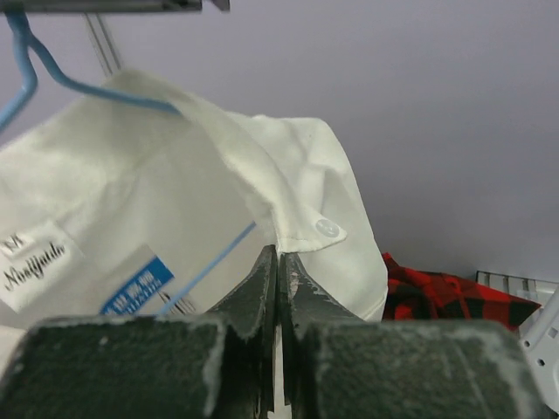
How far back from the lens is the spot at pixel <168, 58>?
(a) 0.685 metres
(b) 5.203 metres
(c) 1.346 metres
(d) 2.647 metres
a
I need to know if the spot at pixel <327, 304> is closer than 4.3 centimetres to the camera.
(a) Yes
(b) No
b
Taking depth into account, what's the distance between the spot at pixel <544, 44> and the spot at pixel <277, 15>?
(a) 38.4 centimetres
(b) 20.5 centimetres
a
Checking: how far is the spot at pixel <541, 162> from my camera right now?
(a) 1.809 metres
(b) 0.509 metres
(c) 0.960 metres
b
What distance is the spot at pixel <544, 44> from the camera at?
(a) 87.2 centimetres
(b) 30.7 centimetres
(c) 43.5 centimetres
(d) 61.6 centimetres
c
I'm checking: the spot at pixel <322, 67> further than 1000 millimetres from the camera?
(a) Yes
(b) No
b
